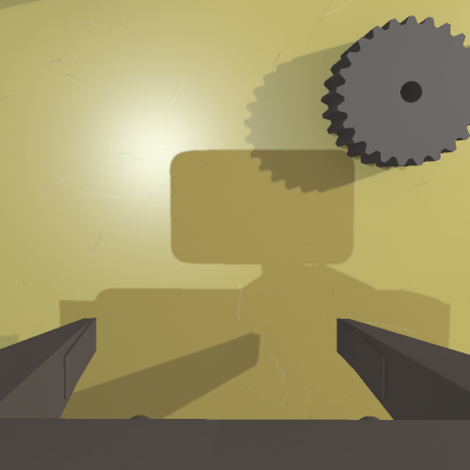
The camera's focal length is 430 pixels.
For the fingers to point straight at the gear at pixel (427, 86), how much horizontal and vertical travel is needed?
0.069 meters to the right, then 0.085 meters up
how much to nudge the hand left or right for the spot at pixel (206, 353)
0.003 meters to the left
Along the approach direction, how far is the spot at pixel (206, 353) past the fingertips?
roughly 0.019 meters
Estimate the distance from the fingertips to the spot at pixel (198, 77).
roughly 0.094 meters
